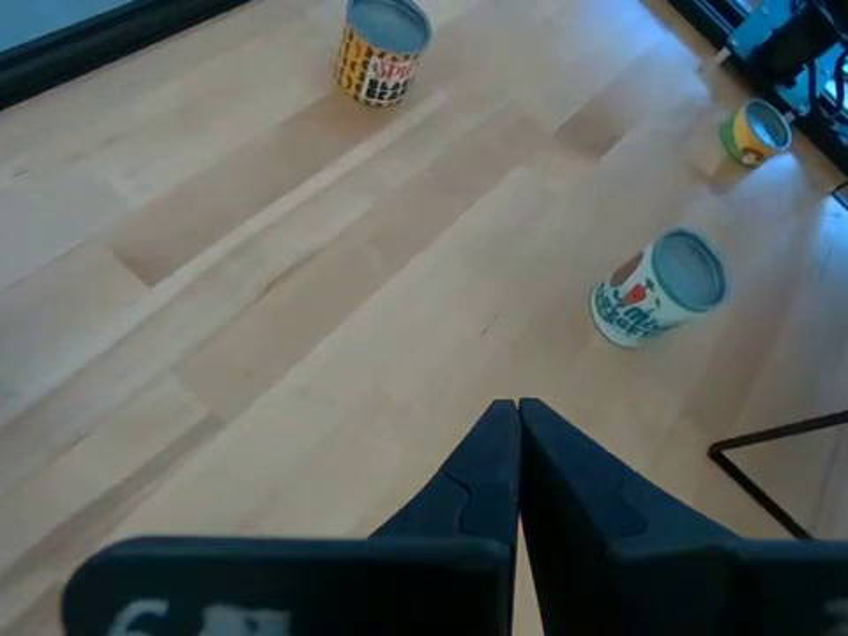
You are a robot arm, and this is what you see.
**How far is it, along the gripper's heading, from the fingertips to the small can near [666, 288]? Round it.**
29 cm.

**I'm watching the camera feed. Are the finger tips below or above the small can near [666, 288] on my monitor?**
Below.

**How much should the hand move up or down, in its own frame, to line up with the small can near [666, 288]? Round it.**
6 cm down.

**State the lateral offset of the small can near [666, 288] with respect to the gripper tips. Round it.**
13 cm right.

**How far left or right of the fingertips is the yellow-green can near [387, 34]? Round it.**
6 cm left.

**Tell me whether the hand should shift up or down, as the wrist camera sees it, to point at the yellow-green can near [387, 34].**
Up.

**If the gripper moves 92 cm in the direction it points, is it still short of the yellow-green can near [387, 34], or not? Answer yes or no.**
No.

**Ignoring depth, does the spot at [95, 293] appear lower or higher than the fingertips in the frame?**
Higher.

